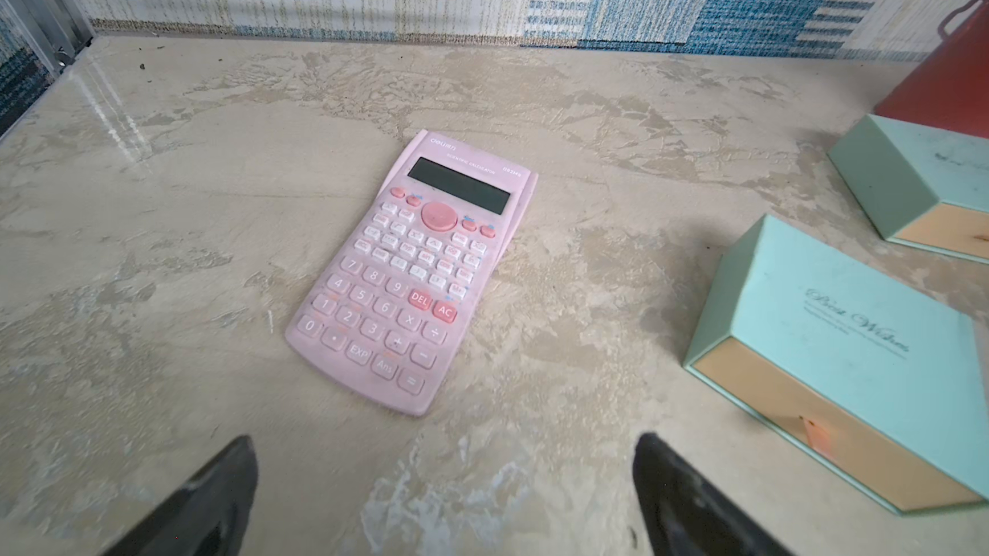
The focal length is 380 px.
**Left or right: which way must the jaws travel to line up with the mint jewelry box at <843, 358>?**
Right

**Camera-to-mint jewelry box at <843, 358> range?**
5.9 inches

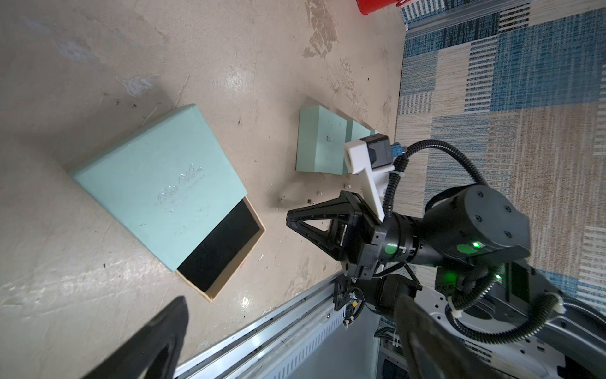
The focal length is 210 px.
**Left or right: which way must the jaws travel to line up with the box at <167, 184>?**
Left

**Camera-to-box at <167, 184> range?**
5.9 inches

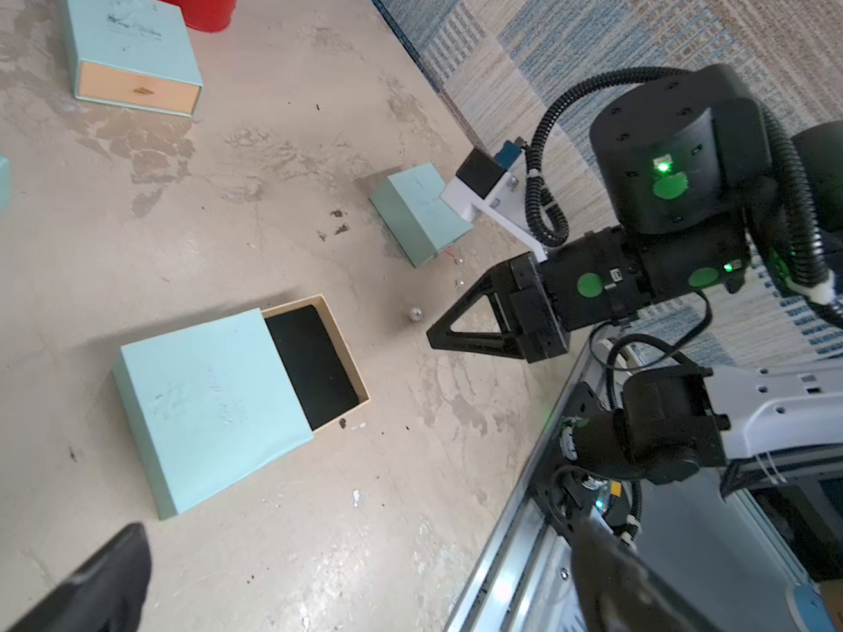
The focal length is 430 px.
**Left or right: which way must the jaws travel to line up with the box at <124, 34>?**
Left

**Camera-to-box at <124, 34> range?**
13.3 inches

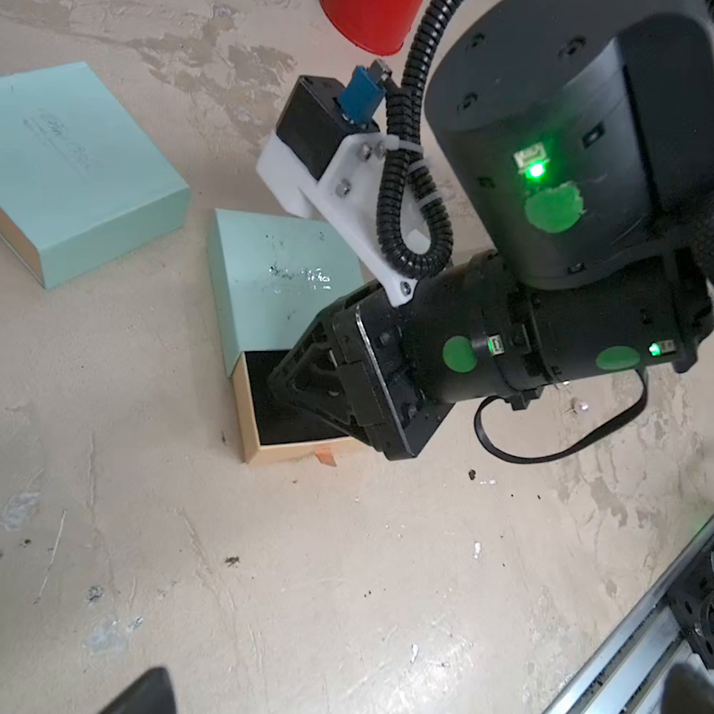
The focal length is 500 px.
**Left or right: which way must the jaws travel to line up with the box at <33, 141>?**
Left

**Camera-to-box at <33, 141> range?**
9.6 inches

